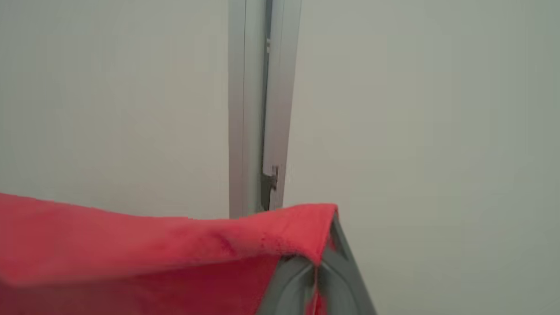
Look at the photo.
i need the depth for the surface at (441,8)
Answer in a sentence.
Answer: The distance between the lens and the surface at (441,8) is 0.260 meters.
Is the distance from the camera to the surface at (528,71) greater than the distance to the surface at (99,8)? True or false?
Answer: False.
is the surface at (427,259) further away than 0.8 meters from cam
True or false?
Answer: False.
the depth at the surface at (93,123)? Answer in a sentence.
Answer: The scene depth at the surface at (93,123) is 0.419 meters.
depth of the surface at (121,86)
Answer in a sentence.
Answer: The scene depth at the surface at (121,86) is 0.392 meters.
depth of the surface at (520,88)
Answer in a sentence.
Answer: The estimated depth of the surface at (520,88) from the camera is 0.245 meters.
